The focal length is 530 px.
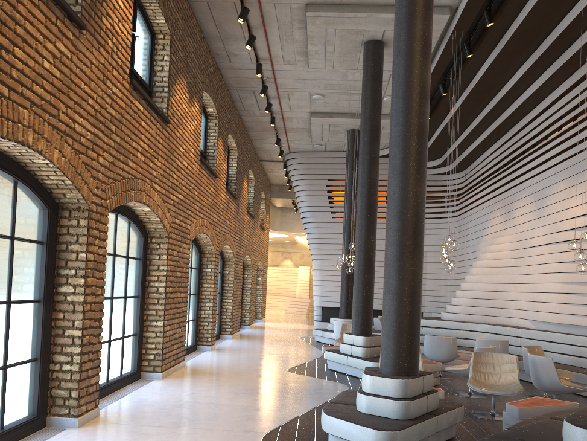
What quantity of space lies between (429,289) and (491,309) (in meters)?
5.51

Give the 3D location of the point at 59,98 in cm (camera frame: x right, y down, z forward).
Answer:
(-206, -106, 481)

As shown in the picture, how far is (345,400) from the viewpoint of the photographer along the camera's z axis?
17.7ft

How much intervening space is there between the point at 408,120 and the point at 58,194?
3.47 m

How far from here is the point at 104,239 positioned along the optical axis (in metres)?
5.81

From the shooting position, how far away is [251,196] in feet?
61.1

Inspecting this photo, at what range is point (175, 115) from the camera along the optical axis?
8.50 m

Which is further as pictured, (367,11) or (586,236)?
(367,11)

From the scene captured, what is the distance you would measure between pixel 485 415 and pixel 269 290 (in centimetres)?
3058

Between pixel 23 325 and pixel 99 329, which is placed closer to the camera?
pixel 23 325

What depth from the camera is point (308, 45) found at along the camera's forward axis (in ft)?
33.7

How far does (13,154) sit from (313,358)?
8024 mm

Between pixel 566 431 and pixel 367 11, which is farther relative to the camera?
pixel 367 11

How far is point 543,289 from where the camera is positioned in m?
9.89

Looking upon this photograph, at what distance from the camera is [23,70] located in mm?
4240

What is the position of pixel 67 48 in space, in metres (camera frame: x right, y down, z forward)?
(-2.04, -1.54, 4.97)

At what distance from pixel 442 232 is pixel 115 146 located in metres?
12.9

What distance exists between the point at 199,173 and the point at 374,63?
12.4 feet

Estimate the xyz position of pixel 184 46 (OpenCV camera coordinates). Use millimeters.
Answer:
(-1779, -2805, 9001)

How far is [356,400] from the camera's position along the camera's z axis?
16.2ft

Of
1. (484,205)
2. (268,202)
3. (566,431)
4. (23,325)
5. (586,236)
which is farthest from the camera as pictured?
(268,202)

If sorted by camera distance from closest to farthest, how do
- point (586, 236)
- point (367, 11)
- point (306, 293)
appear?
point (586, 236) → point (367, 11) → point (306, 293)

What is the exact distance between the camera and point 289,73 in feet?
39.2
